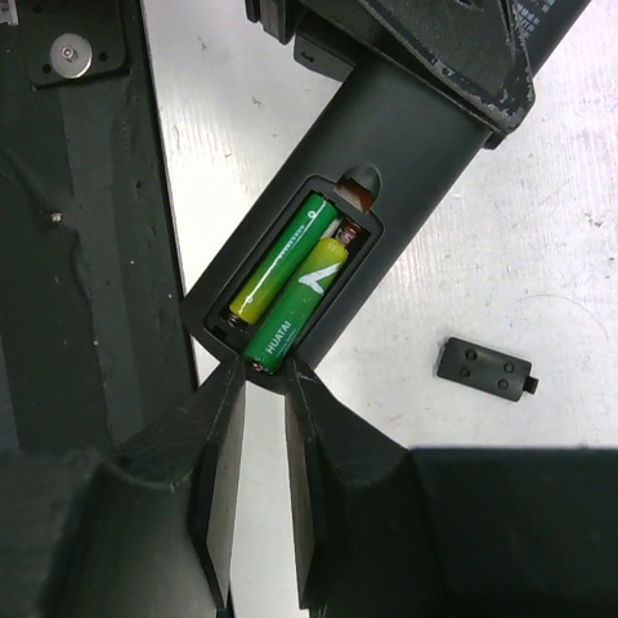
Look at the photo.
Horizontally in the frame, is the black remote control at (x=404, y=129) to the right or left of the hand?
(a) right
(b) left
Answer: a
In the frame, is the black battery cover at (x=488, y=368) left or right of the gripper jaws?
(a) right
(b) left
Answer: a
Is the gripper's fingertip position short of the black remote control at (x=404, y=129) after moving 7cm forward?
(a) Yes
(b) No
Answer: b
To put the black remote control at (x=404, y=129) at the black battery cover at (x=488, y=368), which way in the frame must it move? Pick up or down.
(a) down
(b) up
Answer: a
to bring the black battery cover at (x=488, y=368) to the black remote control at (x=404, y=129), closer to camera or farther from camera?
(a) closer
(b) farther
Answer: a
